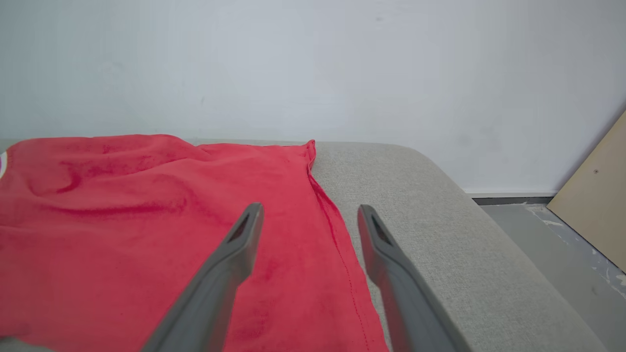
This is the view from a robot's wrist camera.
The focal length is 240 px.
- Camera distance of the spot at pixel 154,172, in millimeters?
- approx. 262 millimeters
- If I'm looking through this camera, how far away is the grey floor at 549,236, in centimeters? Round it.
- approx. 79 centimeters
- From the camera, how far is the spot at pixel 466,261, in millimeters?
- approx. 246 millimeters
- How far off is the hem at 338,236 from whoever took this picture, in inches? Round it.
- approx. 9 inches
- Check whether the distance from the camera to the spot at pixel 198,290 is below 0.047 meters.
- nope
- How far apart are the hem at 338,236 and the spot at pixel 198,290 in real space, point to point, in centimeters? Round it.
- approx. 18 centimeters
